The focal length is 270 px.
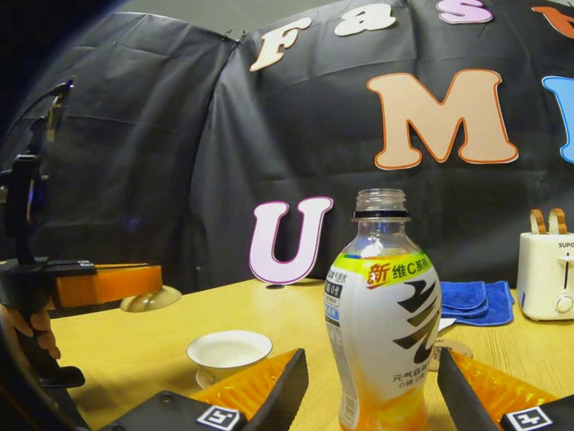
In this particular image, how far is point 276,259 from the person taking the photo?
0.814m

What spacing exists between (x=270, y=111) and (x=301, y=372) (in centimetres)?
89.0

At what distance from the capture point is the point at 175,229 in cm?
97.4

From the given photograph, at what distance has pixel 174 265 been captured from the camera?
0.964 meters

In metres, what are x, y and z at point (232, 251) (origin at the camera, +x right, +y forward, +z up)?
(-0.199, 0.926, -0.137)

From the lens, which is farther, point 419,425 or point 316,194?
point 316,194

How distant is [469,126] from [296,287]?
2.113 feet

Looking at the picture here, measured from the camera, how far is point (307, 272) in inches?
26.84

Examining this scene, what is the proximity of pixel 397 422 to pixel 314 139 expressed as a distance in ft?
2.523

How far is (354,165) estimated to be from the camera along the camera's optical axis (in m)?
0.688

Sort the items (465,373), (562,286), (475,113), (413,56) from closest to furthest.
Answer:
(465,373)
(562,286)
(475,113)
(413,56)

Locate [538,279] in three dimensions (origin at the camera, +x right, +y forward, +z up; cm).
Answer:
(35.5, 23.8, -10.1)

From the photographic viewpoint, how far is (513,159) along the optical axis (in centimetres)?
41.5

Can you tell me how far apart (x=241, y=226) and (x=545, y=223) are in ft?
2.934

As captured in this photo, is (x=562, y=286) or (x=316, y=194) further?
(x=316, y=194)

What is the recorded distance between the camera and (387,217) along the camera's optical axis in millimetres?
113

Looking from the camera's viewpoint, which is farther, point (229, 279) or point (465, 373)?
point (229, 279)

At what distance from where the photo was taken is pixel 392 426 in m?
0.095

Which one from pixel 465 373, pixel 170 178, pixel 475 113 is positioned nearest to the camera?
pixel 465 373

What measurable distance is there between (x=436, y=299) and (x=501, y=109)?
63.3cm

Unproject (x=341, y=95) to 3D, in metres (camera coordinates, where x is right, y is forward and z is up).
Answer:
(0.133, 0.710, 0.413)

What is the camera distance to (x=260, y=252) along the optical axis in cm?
83.1

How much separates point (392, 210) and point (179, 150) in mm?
1080
